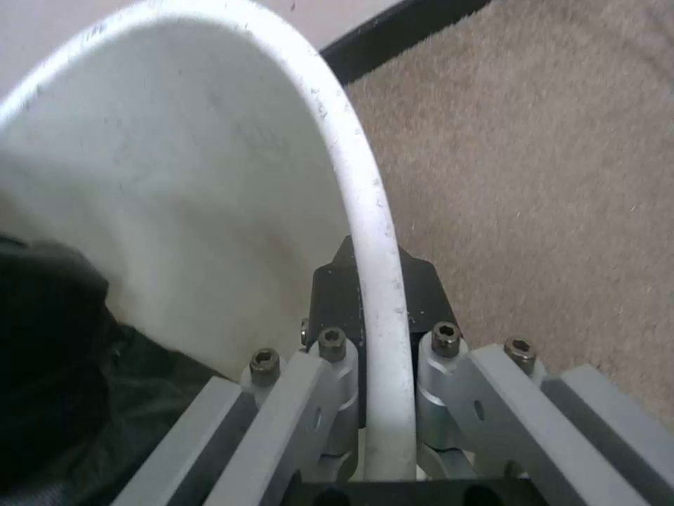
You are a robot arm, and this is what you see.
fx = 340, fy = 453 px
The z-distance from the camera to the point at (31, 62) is 39.0cm.
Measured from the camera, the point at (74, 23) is 37.4cm away.
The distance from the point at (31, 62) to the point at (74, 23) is 6.9cm.
